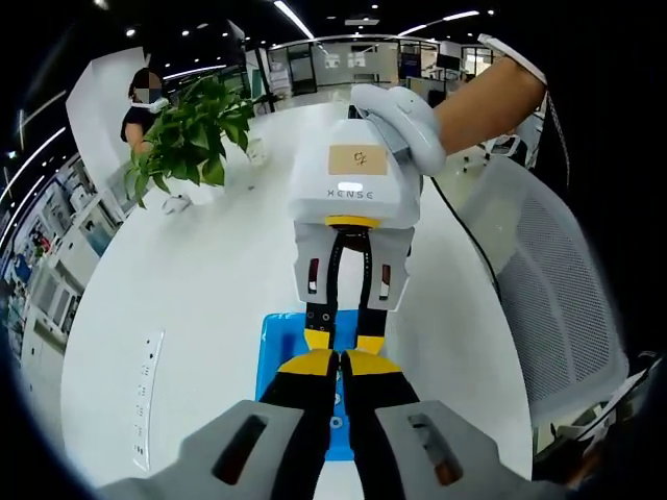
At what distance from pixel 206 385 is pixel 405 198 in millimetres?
335

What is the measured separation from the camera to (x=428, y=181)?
0.501 metres

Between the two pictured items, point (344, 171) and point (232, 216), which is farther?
point (232, 216)

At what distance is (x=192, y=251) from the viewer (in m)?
0.419

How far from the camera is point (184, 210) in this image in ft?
1.797

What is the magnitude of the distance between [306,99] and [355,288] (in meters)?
5.742

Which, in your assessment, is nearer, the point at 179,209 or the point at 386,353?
the point at 386,353

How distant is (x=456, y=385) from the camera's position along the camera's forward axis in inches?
8.12

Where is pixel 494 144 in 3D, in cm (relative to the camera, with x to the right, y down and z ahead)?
(144.2, -98.8, 148.4)

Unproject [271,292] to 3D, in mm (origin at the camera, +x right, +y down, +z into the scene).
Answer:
(-106, 65, 332)

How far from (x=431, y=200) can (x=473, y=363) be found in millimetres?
345

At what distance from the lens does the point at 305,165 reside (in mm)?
95

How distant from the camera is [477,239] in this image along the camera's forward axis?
0.377m

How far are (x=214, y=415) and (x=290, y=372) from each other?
0.841 feet

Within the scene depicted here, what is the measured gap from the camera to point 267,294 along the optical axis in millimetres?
330

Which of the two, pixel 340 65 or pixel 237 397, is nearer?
pixel 237 397

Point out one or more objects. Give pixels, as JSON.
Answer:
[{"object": "mesh chair", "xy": [568, 297]}]

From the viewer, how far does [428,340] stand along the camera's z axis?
25.5 cm
